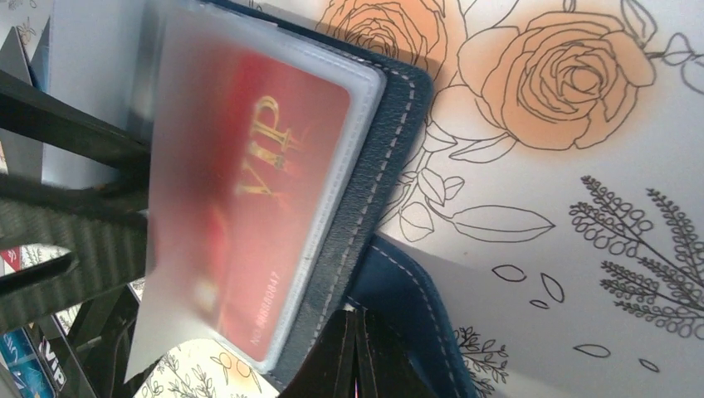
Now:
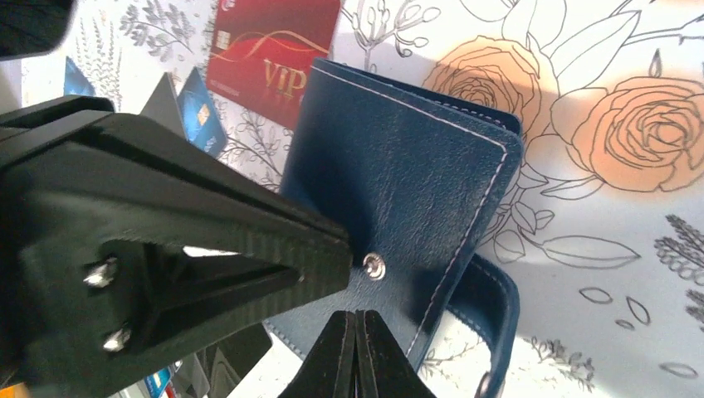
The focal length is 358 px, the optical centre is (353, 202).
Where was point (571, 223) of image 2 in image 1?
[483, 190]
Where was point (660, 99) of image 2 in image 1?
[575, 39]
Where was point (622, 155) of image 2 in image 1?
[535, 107]
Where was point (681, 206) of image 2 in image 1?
[596, 164]
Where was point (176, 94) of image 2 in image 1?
[27, 54]
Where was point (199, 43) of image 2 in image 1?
out of view
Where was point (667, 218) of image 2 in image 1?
[583, 180]
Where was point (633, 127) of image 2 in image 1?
[547, 73]
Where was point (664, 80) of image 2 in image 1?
[579, 16]
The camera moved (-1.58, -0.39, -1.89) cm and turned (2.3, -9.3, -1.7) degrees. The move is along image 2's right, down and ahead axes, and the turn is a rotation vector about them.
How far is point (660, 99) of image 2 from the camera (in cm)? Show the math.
Same point in image 1: (575, 39)
Lens distortion: small
Without the rotation = (575, 39) rotated by (-2.3, 9.3, 1.7) degrees = (665, 45)
Parallax in y = 45 - 99 = -54 px
Pixels from centre = 45 - 202 = -157 px
Depth = (focal length * move down - pixels from centre * move ahead) / parallax = (358 * (-0.39) - (-157) * (-1.89)) / (-54) = (-139.62 - 296.73) / (-54) = -436.35 / (-54) = 8.1 cm
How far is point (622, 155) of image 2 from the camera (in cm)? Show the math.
Same point in image 1: (535, 107)
Lens distortion: small
Without the rotation = (535, 107) rotated by (-2.3, 9.3, 1.7) degrees = (616, 120)
Parallax in y = 120 - 155 = -35 px
Pixels from centre = 120 - 202 = -82 px
Depth = (focal length * move down - pixels from centre * move ahead) / parallax = (358 * (-0.39) - (-82) * (-1.89)) / (-35) = (-139.62 - 154.98) / (-35) = -294.6 / (-35) = 8.4 cm
